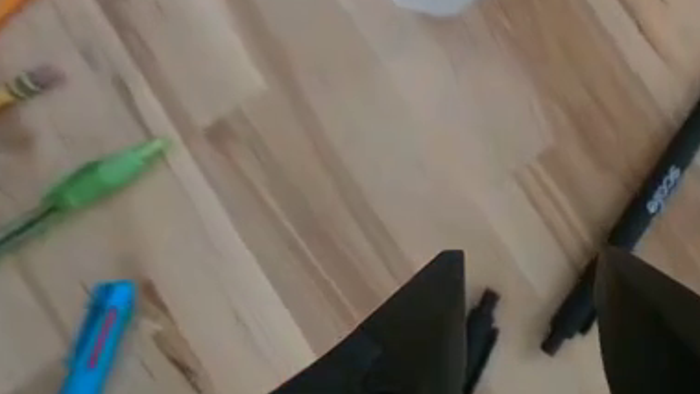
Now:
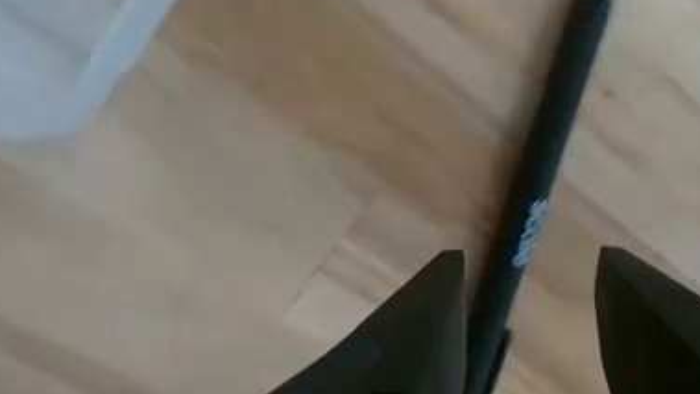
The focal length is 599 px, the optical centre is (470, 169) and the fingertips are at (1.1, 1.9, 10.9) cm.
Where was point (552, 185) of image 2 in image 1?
[687, 165]
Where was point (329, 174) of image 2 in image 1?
[541, 114]
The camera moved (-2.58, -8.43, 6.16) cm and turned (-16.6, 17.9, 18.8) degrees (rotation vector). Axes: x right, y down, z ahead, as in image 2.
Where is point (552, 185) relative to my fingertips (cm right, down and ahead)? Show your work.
Match in image 1: (687, 165)
Lens distortion: small
Without the rotation = (687, 165) rotated by (16.6, -17.9, -18.8) degrees = (458, -47)
Shift in y = -47 - 185 = -232 px
Pixels from centre = -47 - 169 = -216 px
Depth = (focal length · move down - pixels from centre · move ahead) / shift = (599 · (-8.43) - (-216) · 6.16) / (-232) = (-5049.57 - (-1330.56)) / (-232) = -3719.01 / (-232) = 16.0 cm
Right of the camera = (x - centre x) · depth / focal length = (552 - 470) · 16.0 / 599 = 2.2 cm
Down from the camera = (y - centre y) · depth / focal length = (185 - 169) · 16.0 / 599 = 0.4 cm
Offset = (right, down, depth) - fingertips = (2.2, 0.4, 16.0) - (1.1, 1.9, 10.9) = (1.1, -1.5, 5.1) cm
Between the fingers? no
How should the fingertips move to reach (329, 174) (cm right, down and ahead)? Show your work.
Match in image 1: (541, 114)
Lens distortion: small
Without the rotation = (541, 114) rotated by (16.6, -17.9, -18.8) degrees = (298, -62)
Shift in y = -62 - 174 = -236 px
Pixels from centre = -62 - 169 = -231 px
Depth = (focal length · move down - pixels from centre · move ahead) / shift = (599 · (-8.43) - (-231) · 6.16) / (-236) = (-5049.57 - (-1422.96)) / (-236) = -3626.61 / (-236) = 15.4 cm
Right of the camera = (x - centre x) · depth / focal length = (329 - 470) · 15.4 / 599 = -3.6 cm
Down from the camera = (y - centre y) · depth / focal length = (174 - 169) · 15.4 / 599 = 0.1 cm
Offset = (right, down, depth) - fingertips = (-3.6, 0.1, 15.4) - (1.1, 1.9, 10.9) = (-4.7, -1.8, 4.5) cm
Between the fingers? no
